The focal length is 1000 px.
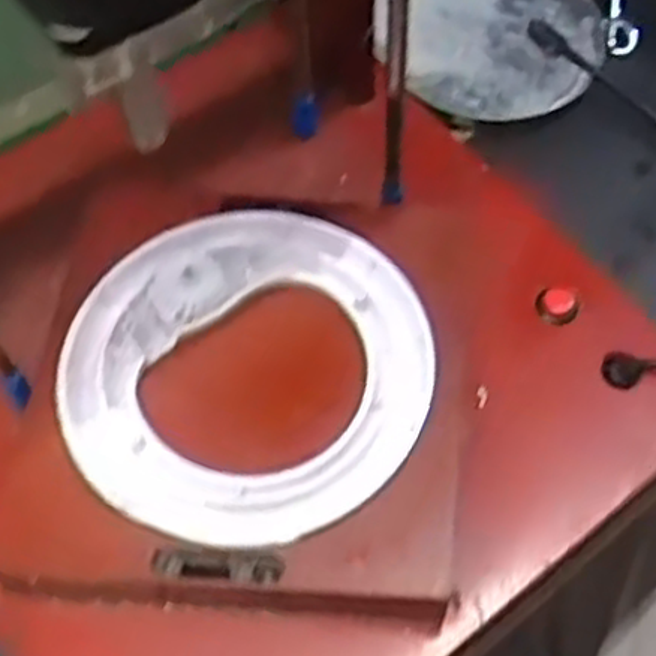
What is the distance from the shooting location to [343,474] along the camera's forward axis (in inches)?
14.00

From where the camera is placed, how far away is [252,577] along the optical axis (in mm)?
354

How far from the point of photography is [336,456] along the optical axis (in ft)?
1.181

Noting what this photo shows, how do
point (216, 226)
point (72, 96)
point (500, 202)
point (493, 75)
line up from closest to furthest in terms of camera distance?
1. point (72, 96)
2. point (216, 226)
3. point (500, 202)
4. point (493, 75)

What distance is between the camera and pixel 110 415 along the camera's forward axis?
0.379m

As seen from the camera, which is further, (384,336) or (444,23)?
(444,23)

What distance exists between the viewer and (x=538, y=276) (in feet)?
1.424

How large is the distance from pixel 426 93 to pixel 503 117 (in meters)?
0.047

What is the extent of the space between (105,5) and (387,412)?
0.179 m

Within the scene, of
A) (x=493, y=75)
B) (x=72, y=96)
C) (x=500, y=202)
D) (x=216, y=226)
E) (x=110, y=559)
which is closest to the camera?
(x=72, y=96)

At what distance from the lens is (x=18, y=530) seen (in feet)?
1.179

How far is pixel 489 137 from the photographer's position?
52.6 cm

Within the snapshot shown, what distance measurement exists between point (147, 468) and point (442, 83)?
29.6cm

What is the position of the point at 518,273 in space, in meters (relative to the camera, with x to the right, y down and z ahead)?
(0.084, -0.024, 0.434)

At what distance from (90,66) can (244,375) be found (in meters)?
0.147

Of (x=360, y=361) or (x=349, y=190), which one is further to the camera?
(x=349, y=190)

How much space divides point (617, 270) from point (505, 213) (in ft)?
0.289

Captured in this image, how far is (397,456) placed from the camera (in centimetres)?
35.8

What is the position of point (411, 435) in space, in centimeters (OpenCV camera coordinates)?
(3.0, 3.9, 36.1)

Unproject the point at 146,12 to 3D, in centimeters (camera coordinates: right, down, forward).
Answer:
(-4.4, -7.7, 25.1)

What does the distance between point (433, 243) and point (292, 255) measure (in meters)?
0.066

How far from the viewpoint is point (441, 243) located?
433mm

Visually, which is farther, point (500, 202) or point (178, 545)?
point (500, 202)
